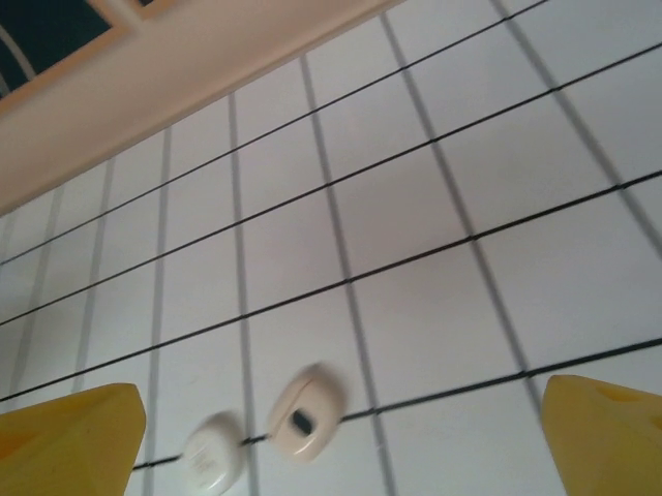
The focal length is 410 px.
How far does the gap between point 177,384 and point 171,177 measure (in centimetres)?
24.9

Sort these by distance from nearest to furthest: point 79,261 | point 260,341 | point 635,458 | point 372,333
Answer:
point 635,458, point 372,333, point 260,341, point 79,261

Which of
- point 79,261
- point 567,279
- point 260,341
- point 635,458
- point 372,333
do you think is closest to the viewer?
point 635,458

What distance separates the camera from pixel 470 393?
257mm

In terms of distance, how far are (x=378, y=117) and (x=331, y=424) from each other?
27.3 cm

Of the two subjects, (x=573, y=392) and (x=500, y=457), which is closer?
(x=573, y=392)

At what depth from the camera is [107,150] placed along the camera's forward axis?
600mm

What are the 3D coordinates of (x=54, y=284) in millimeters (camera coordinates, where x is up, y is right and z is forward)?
(-39, -336, 492)

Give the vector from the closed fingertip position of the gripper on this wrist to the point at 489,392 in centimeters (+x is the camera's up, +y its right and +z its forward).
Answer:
(-5.3, 9.7, 16.0)

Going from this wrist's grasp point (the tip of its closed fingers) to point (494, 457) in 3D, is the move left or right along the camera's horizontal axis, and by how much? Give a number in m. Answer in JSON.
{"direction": "right", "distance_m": 0.094}

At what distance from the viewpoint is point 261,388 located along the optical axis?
31.9cm

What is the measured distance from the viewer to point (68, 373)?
417mm

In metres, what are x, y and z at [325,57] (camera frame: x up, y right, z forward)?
(0.219, -0.006, 0.457)

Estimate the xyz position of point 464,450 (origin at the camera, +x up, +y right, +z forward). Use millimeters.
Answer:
(-120, 81, 245)

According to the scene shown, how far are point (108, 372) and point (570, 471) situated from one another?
41.6 cm

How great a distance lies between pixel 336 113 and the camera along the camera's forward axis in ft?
1.35

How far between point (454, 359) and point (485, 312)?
3.8 centimetres

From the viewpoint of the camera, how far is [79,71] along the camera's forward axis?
1.635 feet

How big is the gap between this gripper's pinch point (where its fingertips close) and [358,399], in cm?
20.4

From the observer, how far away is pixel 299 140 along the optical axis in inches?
16.49

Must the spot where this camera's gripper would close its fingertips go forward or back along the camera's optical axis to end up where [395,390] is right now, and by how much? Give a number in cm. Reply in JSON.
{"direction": "forward", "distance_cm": 18.4}

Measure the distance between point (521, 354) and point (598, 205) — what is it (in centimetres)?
11.5

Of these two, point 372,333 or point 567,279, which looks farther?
point 372,333

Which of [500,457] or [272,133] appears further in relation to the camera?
[272,133]

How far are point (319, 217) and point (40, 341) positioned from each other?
35.6 cm

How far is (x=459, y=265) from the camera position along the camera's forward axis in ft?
0.97

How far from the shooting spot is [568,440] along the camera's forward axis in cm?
8.2
